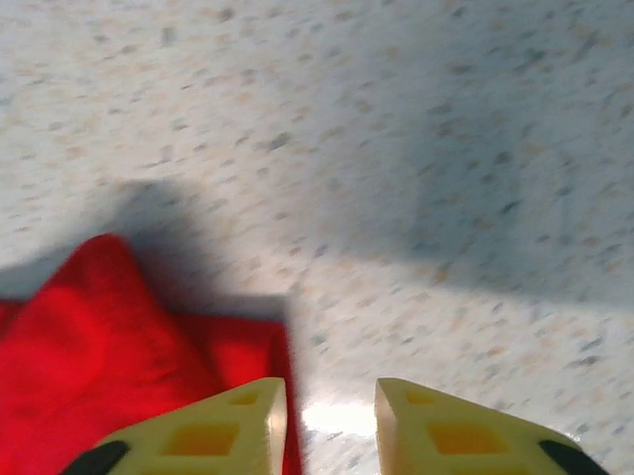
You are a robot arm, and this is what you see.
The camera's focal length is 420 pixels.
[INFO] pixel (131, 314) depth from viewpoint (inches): 5.0
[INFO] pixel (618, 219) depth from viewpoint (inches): 3.9
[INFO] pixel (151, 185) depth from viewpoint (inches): 5.4
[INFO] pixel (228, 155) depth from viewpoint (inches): 5.0
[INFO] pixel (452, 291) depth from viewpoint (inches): 4.5
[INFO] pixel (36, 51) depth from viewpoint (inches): 5.5
